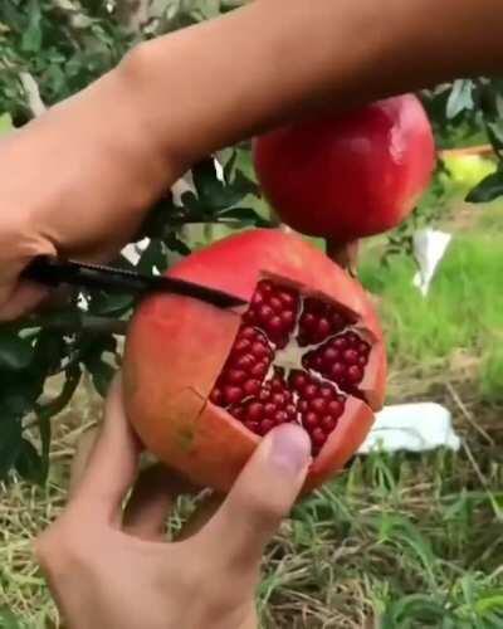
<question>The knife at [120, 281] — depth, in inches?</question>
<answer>40.9</answer>
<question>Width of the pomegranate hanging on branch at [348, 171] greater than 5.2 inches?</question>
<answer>Nope.</answer>
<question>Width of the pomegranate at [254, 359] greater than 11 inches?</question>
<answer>Nope.</answer>
